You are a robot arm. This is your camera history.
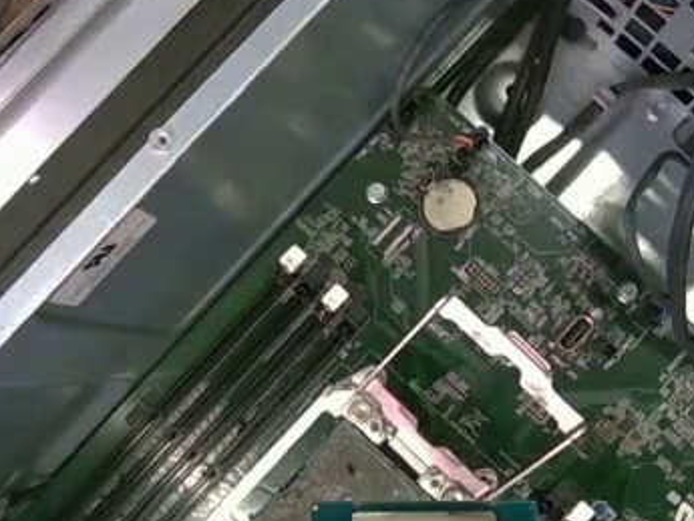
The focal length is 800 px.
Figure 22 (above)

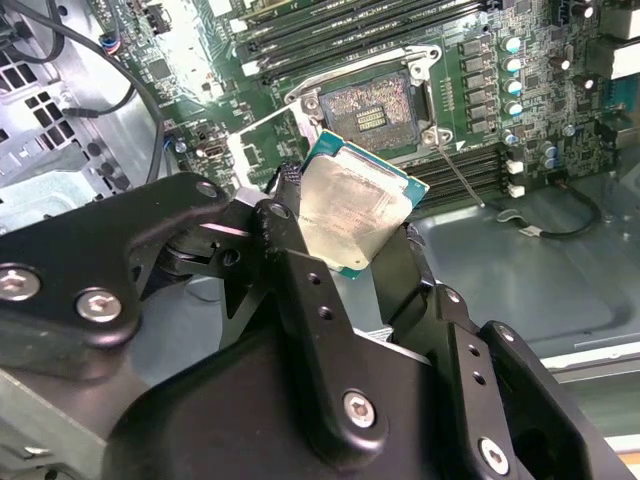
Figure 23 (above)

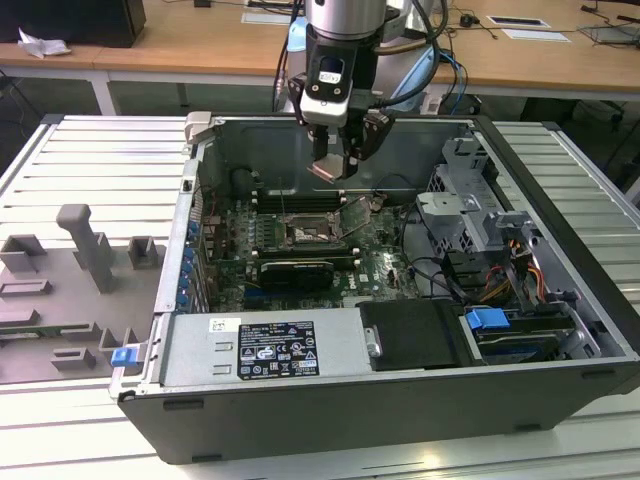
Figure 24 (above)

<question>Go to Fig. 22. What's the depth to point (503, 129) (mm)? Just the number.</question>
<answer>313</answer>
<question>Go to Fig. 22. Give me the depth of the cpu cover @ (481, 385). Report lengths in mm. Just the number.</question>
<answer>293</answer>
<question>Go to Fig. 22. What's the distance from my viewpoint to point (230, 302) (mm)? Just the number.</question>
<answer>302</answer>
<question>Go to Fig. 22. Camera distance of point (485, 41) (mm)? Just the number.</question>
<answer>323</answer>
